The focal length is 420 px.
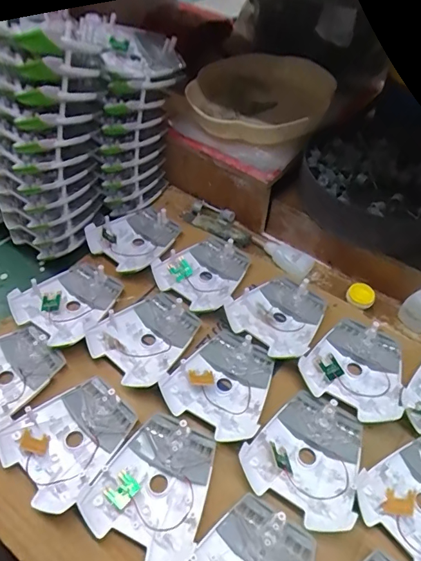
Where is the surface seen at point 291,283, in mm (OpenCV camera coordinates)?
(99, 4, 510)

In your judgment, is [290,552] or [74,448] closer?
[290,552]

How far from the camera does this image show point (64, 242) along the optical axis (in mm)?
521

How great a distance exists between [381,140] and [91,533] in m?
0.580

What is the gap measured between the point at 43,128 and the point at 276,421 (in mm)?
374

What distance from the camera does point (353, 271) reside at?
1.741ft

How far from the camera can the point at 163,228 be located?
558 mm

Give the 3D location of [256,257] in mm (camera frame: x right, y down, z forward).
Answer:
(61, -31, 551)

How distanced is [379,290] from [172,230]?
27.7 centimetres

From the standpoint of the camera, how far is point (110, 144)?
523 millimetres

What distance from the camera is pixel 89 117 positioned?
1.543 ft

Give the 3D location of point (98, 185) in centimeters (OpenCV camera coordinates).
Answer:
(-14.7, -12.5, 54.5)

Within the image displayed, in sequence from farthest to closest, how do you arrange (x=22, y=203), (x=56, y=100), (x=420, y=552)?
(x=22, y=203) → (x=56, y=100) → (x=420, y=552)

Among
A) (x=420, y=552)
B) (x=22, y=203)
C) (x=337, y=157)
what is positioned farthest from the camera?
(x=337, y=157)

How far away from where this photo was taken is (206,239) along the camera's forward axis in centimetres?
55.8

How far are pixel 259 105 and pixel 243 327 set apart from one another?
34.1 centimetres

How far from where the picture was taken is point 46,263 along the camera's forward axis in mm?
527

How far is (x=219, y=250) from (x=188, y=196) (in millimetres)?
133

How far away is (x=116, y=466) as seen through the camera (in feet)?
1.201

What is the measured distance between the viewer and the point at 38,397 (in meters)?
0.410

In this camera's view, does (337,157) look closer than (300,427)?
No

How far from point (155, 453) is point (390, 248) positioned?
0.333m

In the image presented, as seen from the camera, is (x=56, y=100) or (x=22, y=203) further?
(x=22, y=203)
